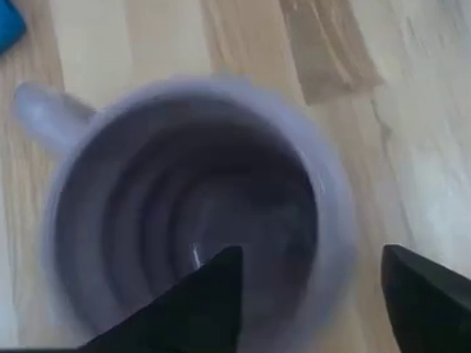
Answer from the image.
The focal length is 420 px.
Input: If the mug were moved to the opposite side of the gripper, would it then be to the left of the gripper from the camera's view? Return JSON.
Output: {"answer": "no"}
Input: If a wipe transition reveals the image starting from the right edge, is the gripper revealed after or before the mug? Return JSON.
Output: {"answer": "before"}
